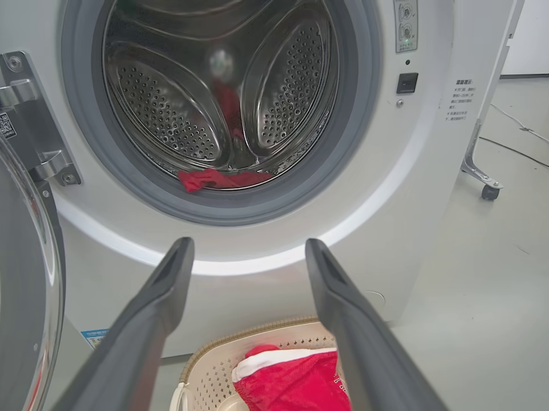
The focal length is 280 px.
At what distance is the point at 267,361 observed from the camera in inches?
15.11

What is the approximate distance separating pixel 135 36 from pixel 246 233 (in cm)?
46.0

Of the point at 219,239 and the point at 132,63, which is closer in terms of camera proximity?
the point at 219,239

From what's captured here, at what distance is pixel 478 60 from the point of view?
288mm

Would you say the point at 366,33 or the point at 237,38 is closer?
the point at 366,33

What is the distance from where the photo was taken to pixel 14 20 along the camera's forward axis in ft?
0.68

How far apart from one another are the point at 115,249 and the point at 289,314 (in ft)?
0.94

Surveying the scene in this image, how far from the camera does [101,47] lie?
24.7cm

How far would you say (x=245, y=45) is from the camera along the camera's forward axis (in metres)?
0.53

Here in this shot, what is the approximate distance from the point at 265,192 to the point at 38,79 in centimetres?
26.7

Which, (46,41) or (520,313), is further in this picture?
(520,313)

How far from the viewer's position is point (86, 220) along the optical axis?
12.36 inches

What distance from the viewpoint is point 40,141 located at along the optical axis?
0.829ft

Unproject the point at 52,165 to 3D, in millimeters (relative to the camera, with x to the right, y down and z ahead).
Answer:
(-223, -40, 259)

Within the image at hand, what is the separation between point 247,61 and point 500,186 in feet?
2.83

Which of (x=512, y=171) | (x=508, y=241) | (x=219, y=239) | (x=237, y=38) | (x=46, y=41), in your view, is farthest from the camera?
(x=512, y=171)

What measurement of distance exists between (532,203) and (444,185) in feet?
2.66

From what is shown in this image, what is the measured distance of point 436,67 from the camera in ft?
0.96

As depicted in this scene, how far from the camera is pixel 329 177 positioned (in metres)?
0.35

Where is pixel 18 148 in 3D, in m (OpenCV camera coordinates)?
(-0.223, -0.050, 0.220)

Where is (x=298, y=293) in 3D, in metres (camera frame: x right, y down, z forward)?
(0.035, 0.137, 0.439)

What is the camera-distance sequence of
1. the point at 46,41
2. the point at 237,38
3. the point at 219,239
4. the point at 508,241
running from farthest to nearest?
the point at 508,241 > the point at 237,38 > the point at 219,239 > the point at 46,41

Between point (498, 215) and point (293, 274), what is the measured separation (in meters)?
0.79
